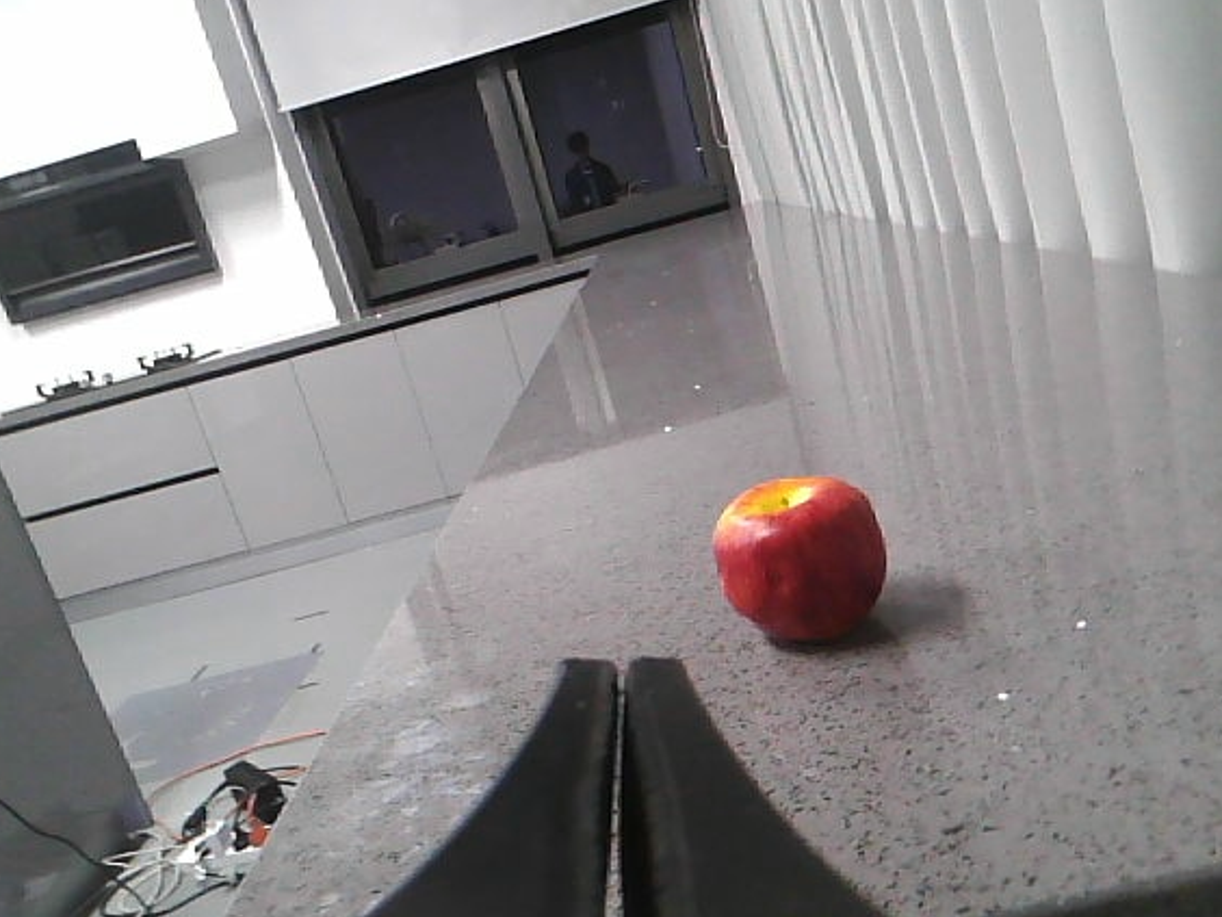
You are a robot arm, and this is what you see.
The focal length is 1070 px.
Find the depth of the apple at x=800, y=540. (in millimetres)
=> The camera sees the apple at x=800, y=540 at a depth of 429 millimetres.
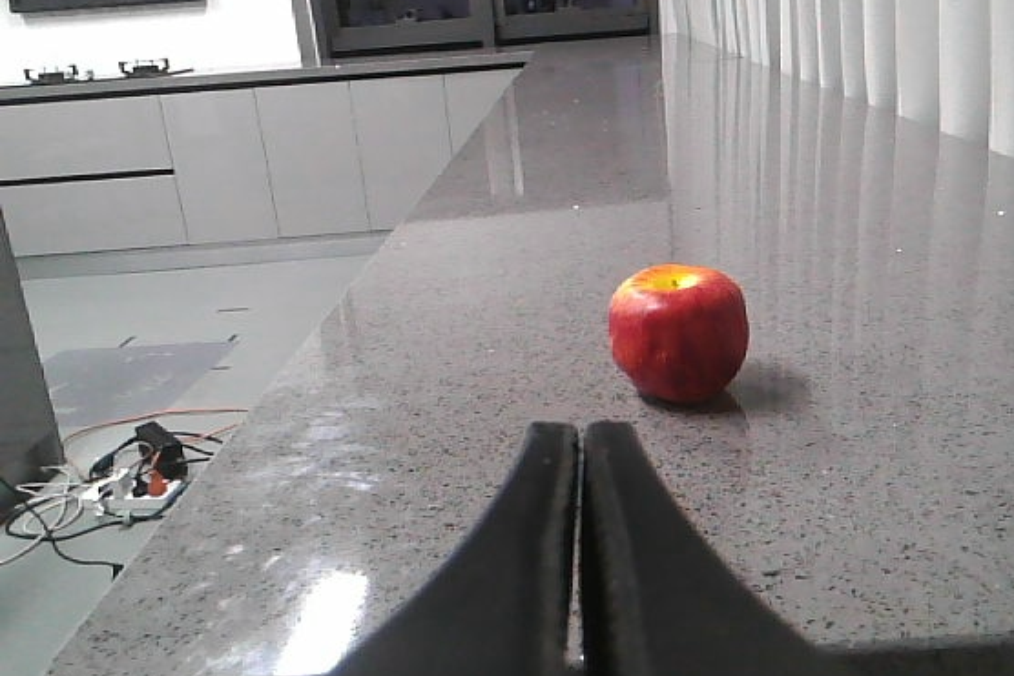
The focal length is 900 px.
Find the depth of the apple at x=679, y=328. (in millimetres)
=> The camera sees the apple at x=679, y=328 at a depth of 434 millimetres.
